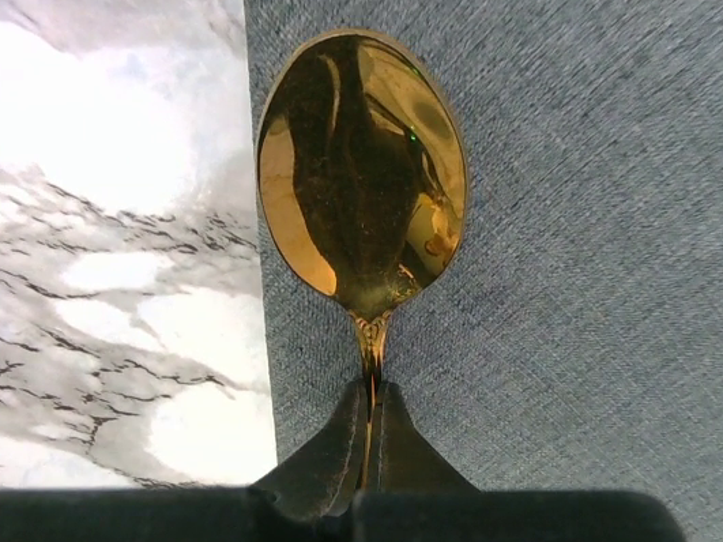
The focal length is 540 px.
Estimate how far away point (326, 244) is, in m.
0.107
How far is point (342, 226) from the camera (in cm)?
10.4
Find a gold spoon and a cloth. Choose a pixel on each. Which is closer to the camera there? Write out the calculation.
Gold spoon: pixel (361, 162), depth ≈ 9.7 cm
Cloth: pixel (621, 332), depth ≈ 15.7 cm
Comparison: 9.7 < 15.7
Closer to the camera: gold spoon
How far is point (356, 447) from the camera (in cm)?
9.6
